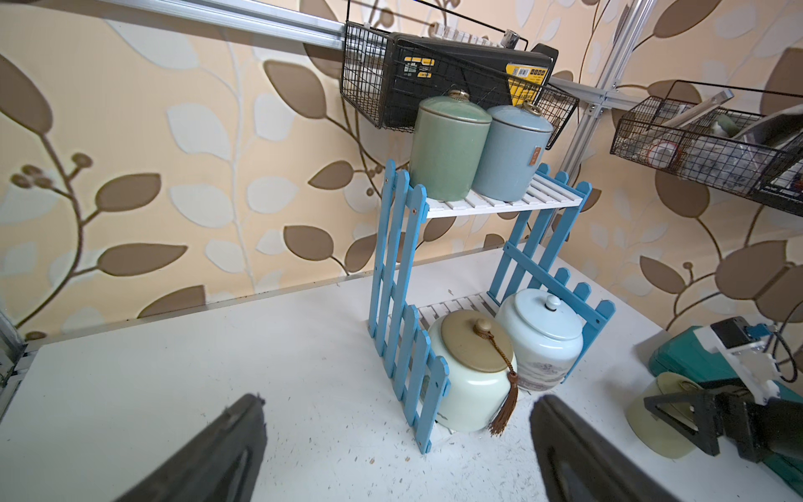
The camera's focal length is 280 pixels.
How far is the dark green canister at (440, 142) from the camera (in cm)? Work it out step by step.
Real size ≈ 7.5 cm
Edges: (414, 134), (481, 154)
Size in the image = √((481 - 414)² + (154 - 134)²) = 70 px
Depth = focal length × real size / size in the image = 280 × 7.5 / 70 = 30.0 cm
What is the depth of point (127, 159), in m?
0.369
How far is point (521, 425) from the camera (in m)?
0.415
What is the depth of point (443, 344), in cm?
36.5
